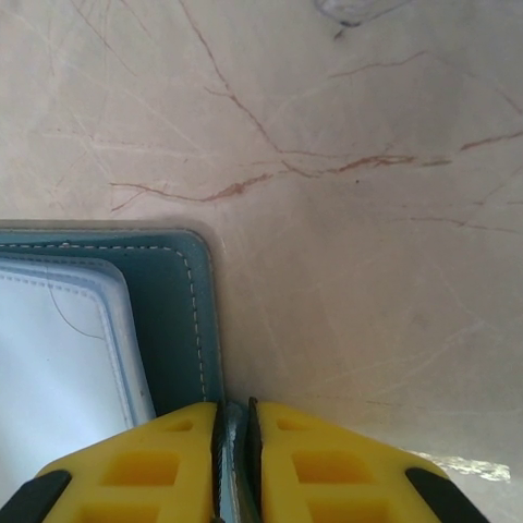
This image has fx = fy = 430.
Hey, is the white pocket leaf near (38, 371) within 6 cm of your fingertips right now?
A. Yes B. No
A
